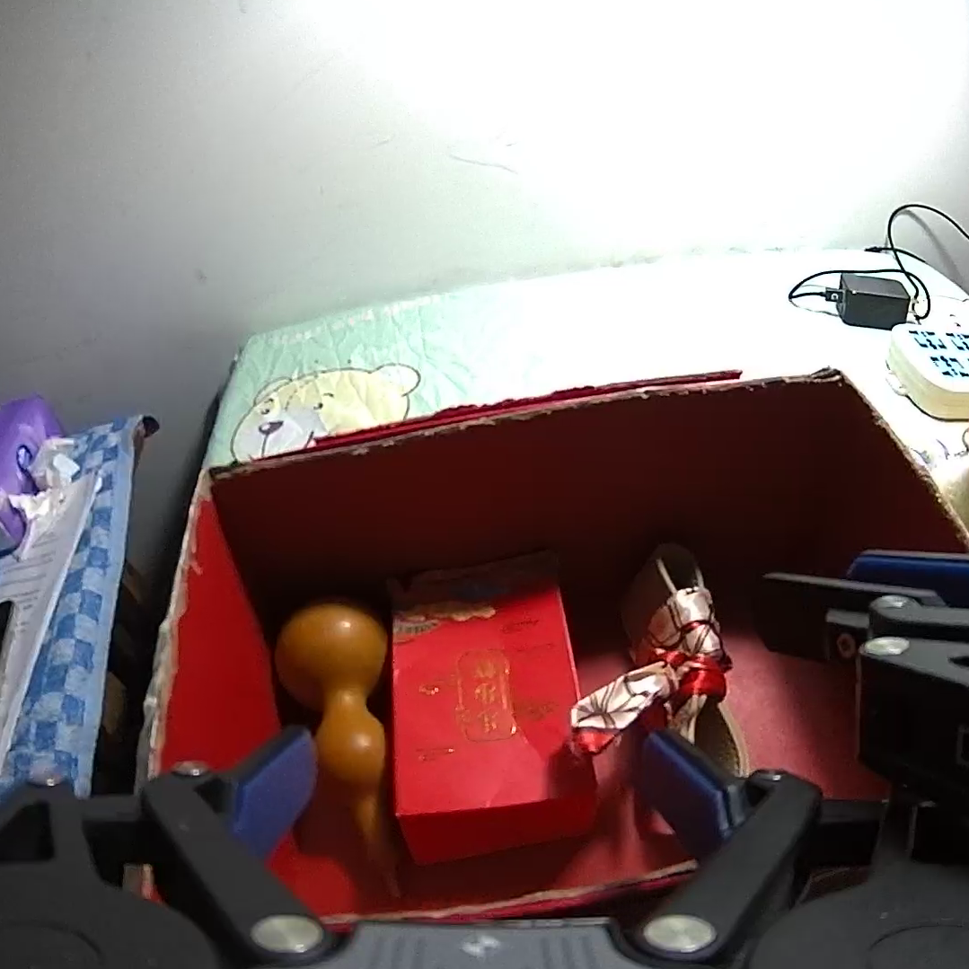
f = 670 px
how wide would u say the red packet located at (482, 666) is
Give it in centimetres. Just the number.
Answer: 8
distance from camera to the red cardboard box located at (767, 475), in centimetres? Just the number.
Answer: 31
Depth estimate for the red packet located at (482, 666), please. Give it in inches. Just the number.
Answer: 11
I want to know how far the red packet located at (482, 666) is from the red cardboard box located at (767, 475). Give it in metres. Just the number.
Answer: 0.17
